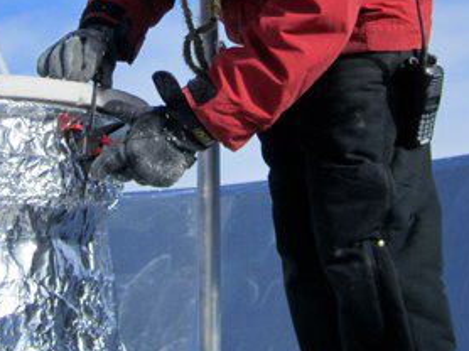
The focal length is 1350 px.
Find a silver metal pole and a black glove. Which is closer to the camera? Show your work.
Silver metal pole: pixel (208, 167), depth ≈ 243.3 cm
Black glove: pixel (156, 142), depth ≈ 203.2 cm
Comparison: 203.2 < 243.3
Answer: black glove
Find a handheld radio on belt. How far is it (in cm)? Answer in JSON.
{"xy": [419, 91], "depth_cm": 213.6}
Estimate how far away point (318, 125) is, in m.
2.149
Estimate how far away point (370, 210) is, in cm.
205.7
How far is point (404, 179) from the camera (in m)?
2.149
